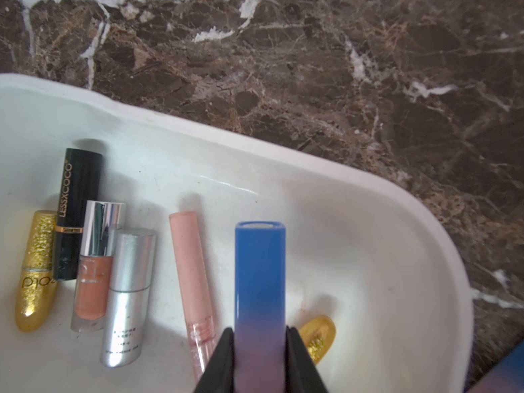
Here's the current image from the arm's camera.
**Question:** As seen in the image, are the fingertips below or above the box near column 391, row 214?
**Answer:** below

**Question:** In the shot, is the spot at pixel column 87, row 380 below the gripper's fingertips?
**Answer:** yes

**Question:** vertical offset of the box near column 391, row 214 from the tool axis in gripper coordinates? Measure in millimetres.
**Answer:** up 41 mm

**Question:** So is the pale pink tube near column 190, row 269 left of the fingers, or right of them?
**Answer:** left

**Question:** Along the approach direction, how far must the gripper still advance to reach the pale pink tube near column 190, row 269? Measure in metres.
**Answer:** 0.043 m

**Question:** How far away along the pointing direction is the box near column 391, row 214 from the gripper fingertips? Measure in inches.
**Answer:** 0.6 in

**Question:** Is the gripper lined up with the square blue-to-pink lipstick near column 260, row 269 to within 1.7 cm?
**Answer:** no

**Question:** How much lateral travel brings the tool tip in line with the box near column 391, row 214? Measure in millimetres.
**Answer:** right 52 mm

